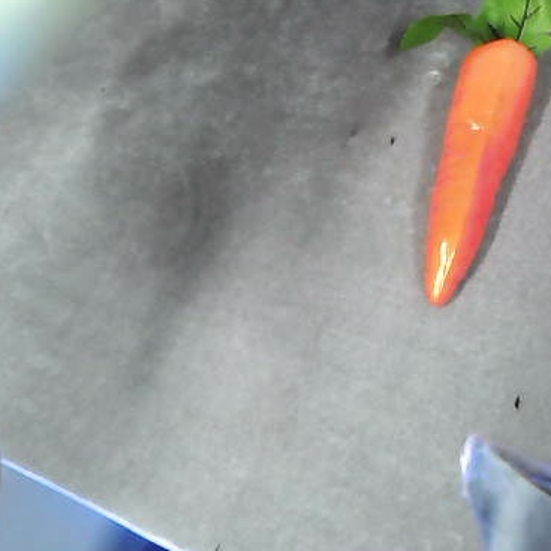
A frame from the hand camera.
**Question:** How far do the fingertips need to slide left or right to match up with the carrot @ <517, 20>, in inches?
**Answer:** 5.8 in to the right.

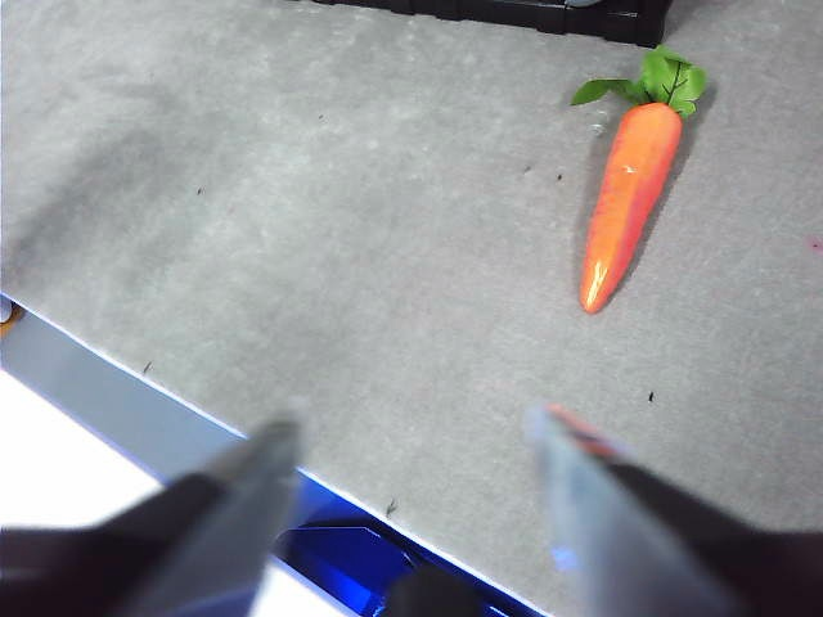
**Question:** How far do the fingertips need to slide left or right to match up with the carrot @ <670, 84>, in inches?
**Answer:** 6.3 in to the right.

